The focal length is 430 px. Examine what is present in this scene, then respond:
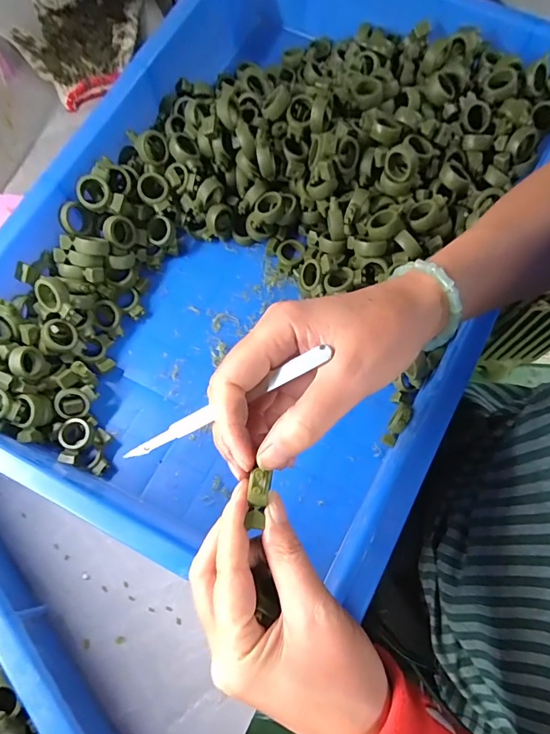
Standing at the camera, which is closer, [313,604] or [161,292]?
[313,604]

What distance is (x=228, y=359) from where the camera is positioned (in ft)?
0.72

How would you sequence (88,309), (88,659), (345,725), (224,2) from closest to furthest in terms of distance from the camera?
(345,725), (88,659), (88,309), (224,2)

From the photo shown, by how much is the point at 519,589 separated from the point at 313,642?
0.19m

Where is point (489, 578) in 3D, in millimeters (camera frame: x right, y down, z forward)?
(159, 160, 293)

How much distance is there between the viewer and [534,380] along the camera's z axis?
1.18m

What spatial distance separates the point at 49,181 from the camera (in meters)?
0.38

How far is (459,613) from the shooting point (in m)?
0.30

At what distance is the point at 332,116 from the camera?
0.42 meters

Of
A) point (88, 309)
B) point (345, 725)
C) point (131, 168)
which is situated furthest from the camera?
point (131, 168)

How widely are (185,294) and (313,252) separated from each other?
0.13 m

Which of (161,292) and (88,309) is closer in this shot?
(88,309)

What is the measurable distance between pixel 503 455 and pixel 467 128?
292mm

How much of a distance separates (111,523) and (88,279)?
0.21 m

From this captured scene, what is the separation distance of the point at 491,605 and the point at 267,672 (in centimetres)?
20.0

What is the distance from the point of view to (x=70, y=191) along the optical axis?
38.8 centimetres

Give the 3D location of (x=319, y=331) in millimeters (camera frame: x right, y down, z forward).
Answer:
(22, -14, 219)

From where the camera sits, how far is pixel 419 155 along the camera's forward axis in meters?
0.39

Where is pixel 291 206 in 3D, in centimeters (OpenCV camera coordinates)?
(1.5, -13.9, 41.9)

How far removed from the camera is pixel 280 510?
21.9cm

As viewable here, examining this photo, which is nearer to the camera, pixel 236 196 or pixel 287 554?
pixel 287 554

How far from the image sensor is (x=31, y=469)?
0.927 feet

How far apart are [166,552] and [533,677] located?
0.866 feet
